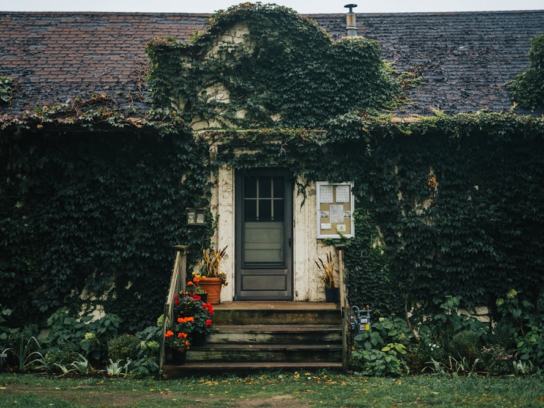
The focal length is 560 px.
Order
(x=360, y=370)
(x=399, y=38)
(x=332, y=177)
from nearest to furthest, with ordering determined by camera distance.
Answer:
(x=360, y=370) → (x=332, y=177) → (x=399, y=38)

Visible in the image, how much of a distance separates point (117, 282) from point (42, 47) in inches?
214

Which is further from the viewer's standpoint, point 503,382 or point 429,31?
point 429,31

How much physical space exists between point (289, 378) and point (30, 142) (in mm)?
5567

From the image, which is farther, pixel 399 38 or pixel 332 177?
pixel 399 38

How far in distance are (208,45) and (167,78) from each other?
909 mm

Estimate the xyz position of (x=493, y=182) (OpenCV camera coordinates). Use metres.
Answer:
(3.59, -0.35, 9.16)

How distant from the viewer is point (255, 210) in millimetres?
9553

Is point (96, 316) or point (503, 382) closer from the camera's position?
point (503, 382)

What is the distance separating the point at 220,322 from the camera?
8487 mm

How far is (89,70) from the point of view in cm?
1060

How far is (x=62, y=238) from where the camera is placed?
8.98 m

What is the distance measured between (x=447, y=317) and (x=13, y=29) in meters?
10.4

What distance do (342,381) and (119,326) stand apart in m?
3.71

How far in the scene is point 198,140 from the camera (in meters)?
9.30

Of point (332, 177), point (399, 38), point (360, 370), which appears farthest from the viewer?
point (399, 38)

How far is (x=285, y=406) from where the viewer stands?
6111 mm

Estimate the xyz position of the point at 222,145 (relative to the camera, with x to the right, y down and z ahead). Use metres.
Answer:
(-0.83, -0.98, 9.38)

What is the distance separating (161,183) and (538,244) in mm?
6066

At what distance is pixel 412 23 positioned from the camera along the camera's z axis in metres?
12.2

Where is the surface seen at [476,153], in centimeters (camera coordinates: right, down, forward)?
(332, -81, 917)

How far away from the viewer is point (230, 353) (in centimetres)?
782

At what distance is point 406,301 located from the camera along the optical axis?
29.8 ft
